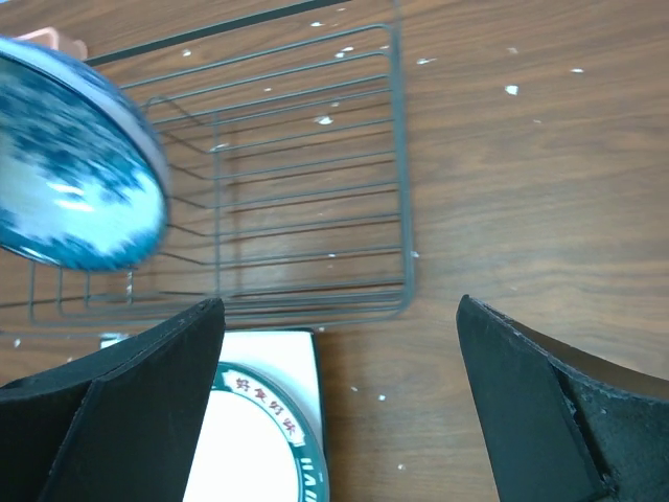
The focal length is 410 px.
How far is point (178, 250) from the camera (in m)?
0.46
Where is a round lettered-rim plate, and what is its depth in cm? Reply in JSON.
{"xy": [251, 439], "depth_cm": 34.4}
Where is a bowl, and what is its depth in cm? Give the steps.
Position in the image: (73, 178)
Edges: (84, 63), (84, 270)
Span in pixels = 270 - 63 = 207 px
Actual span ≈ 9.2 cm
Distance from the camera = focal length · actual span / span in pixels = 410 · 9.2 / 207 = 18.2 cm
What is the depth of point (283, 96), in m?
0.45
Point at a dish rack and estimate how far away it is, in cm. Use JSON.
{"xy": [303, 188], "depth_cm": 43.0}
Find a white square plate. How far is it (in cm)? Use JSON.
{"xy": [282, 356], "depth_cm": 34.5}
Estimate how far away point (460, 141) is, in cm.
39.1
